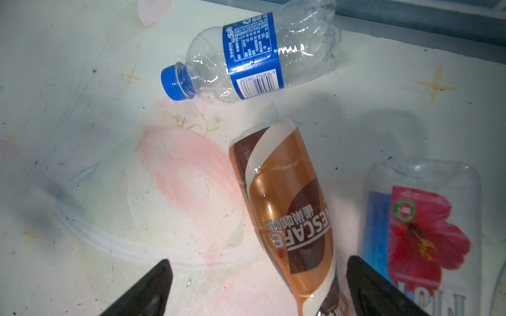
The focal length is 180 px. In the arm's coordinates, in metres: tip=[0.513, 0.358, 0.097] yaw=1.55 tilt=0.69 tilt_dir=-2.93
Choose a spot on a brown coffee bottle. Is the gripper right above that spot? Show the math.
Brown coffee bottle: pixel (285, 208)
Where the gripper would land: (263, 253)
Error right in the image ≈ 0.016 m
Error up in the image ≈ 0.028 m
Image right, in the arm's axes = (cos(yaw), sin(yaw)) = (cos(1.55), sin(1.55)) = (0.021, 1.000)
Image up, in the arm's axes = (-sin(yaw), cos(yaw)) = (-1.000, 0.021)
Move = error right × image right + error up × image up = 0.016 × (0.021, 1.000) + 0.028 × (-1.000, 0.021) = (-0.028, 0.017) m
New position = tip + move = (0.513, 0.358) + (-0.028, 0.017) = (0.485, 0.375) m
Length of the move = √((-0.028)² + 0.017²) = 0.033 m
Lined up (within 0.02 m)? 0.033 ≥ 0.02, so no
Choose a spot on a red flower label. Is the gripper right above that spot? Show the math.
Red flower label: pixel (422, 224)
Where the gripper would land: (263, 253)
Error right in the image ≈ 0.096 m
Error up in the image ≈ 0.020 m
Image right, in the arm's axes = (cos(yaw), sin(yaw)) = (cos(1.55), sin(1.55)) = (0.021, 1.000)
Image up, in the arm's axes = (-sin(yaw), cos(yaw)) = (-1.000, 0.021)
Move = error right × image right + error up × image up = 0.096 × (0.021, 1.000) + 0.020 × (-1.000, 0.021) = (-0.018, 0.096) m
New position = tip + move = (0.513, 0.358) + (-0.018, 0.096) = (0.495, 0.454) m
Length of the move = √((-0.018)² + 0.096²) = 0.098 m
Lined up (within 0.02 m)? 0.098 ≥ 0.02, so no
